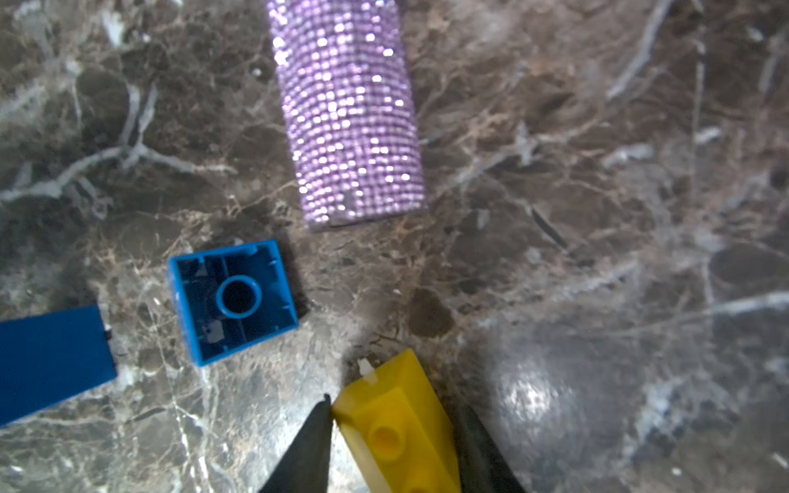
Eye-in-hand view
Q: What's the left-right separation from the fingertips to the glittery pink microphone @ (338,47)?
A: 0.013 meters left
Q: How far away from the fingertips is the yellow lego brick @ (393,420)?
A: about 0.014 meters
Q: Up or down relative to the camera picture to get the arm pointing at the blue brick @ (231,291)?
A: up
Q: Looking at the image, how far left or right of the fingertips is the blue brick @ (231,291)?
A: 0.055 meters left
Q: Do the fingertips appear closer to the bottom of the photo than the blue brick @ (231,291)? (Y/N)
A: Y
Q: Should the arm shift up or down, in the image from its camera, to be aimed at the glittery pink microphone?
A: up
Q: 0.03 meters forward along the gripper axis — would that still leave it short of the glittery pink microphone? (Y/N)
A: N
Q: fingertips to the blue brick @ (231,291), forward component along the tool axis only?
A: about 0.016 meters
